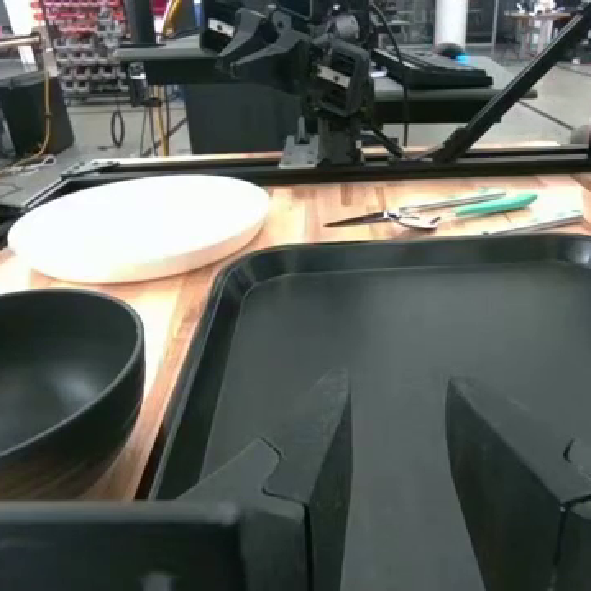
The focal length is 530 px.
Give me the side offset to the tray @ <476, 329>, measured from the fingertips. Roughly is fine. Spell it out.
right by six centimetres
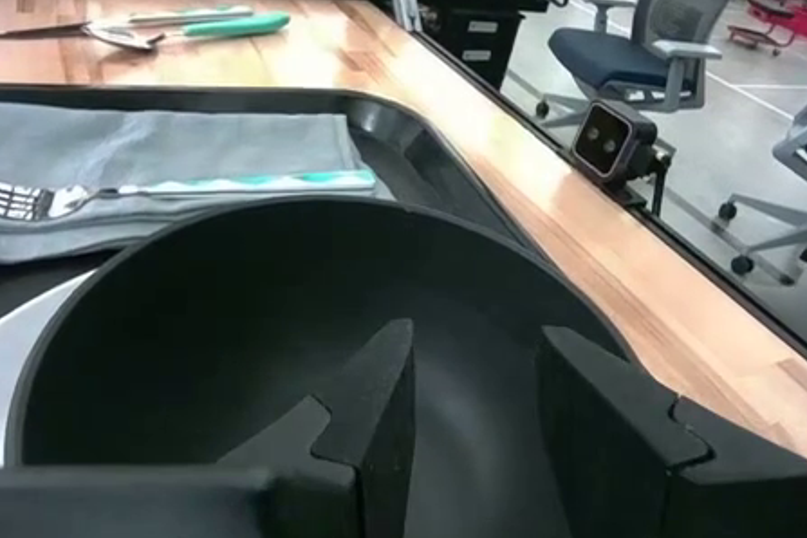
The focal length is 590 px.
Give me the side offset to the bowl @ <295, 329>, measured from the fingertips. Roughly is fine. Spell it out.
left by six centimetres
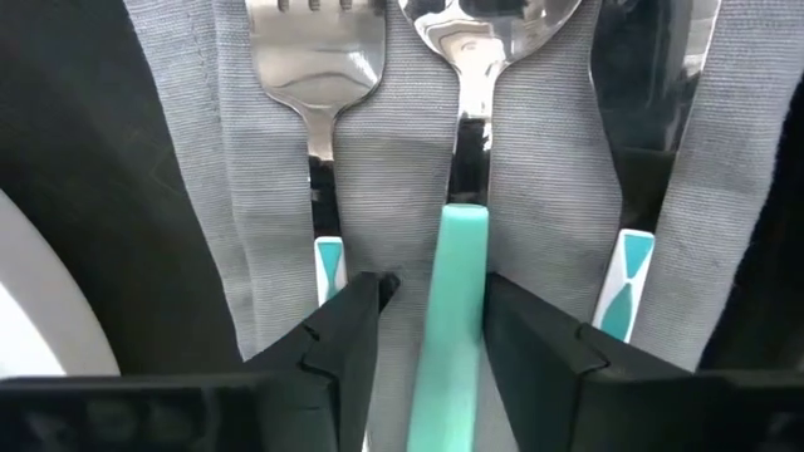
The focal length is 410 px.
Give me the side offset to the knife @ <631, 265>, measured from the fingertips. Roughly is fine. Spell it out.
right by four centimetres
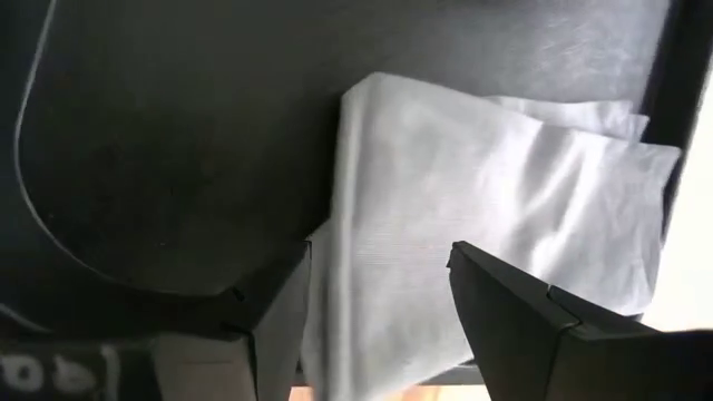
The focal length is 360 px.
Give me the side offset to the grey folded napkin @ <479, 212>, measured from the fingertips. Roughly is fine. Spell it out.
right by five centimetres
